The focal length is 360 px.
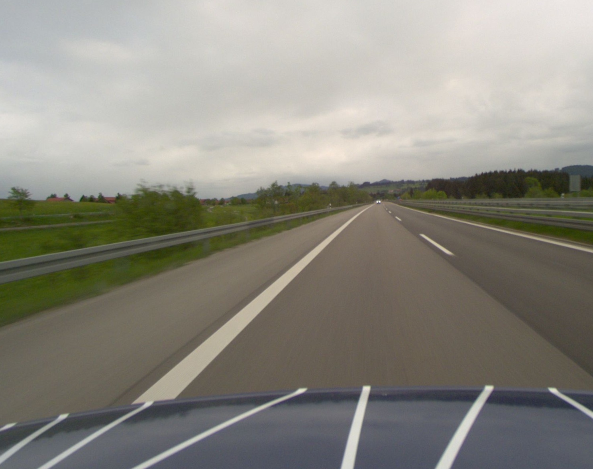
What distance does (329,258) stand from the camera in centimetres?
1070

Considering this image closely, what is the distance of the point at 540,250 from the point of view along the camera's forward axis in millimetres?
9972

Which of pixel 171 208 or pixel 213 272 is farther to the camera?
pixel 171 208

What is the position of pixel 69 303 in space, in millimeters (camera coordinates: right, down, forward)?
(-3902, 1175, 7479)

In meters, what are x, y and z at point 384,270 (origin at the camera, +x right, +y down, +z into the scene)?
(2.12, 0.85, 8.46)

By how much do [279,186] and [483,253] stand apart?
172 ft

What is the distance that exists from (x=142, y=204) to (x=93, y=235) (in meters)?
4.07

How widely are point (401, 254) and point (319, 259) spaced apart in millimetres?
2448

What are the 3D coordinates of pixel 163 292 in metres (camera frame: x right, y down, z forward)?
(-2.50, 1.10, 7.88)

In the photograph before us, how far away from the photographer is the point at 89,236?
25.8 m

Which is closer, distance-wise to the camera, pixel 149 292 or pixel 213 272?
pixel 149 292

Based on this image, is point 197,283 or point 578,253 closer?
point 197,283

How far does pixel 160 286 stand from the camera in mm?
8561

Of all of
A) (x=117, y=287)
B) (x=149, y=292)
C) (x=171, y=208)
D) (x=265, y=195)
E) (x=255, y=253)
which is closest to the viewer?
(x=149, y=292)

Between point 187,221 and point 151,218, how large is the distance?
9.63 feet

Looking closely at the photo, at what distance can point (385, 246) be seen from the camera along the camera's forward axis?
12514 millimetres

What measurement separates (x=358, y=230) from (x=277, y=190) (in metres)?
41.9

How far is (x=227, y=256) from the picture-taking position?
12405 millimetres

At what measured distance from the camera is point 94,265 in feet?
25.9

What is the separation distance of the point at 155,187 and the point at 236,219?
1041 cm

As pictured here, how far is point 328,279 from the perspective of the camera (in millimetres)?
7920

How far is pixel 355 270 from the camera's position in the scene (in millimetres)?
8714

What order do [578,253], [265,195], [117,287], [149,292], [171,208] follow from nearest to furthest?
[149,292]
[117,287]
[578,253]
[171,208]
[265,195]
